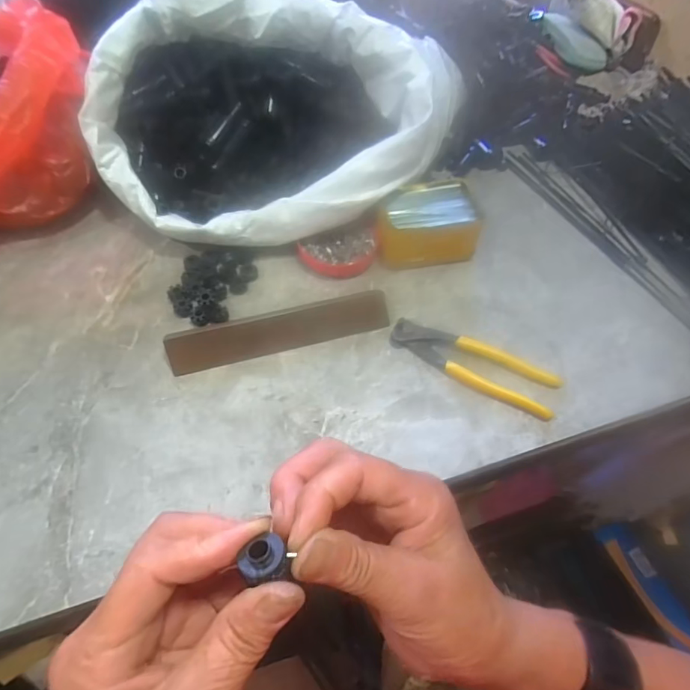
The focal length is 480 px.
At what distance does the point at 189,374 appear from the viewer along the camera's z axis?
45.1 centimetres

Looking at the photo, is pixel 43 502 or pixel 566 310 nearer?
pixel 43 502

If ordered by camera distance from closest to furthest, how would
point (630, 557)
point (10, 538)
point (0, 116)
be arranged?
point (10, 538), point (0, 116), point (630, 557)

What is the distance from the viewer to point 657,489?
2.559ft

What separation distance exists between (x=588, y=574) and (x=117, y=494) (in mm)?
1094

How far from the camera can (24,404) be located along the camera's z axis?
0.43m

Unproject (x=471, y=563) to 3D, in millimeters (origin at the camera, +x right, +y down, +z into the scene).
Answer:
(59, 102, 223)

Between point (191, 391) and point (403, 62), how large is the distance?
39.6 cm

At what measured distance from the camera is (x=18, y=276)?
1.663ft

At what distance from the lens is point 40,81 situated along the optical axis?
18.58 inches

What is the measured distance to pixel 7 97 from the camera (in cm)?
45.7

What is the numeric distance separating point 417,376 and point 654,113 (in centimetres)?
46.0

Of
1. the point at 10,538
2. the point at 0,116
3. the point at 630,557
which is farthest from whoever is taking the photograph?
the point at 630,557

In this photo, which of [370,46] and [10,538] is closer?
[10,538]

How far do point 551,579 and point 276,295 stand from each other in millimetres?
976

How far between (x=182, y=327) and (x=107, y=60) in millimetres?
292

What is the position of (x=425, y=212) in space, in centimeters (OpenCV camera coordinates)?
(9.1, -15.0, 54.2)

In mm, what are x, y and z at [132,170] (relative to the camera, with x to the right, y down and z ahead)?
(-228, -188, 512)

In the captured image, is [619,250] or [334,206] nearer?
[334,206]

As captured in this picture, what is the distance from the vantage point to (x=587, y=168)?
641 mm

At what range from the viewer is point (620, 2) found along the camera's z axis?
70.9cm

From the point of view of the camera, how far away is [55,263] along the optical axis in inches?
20.54

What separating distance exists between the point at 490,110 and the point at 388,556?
666 mm
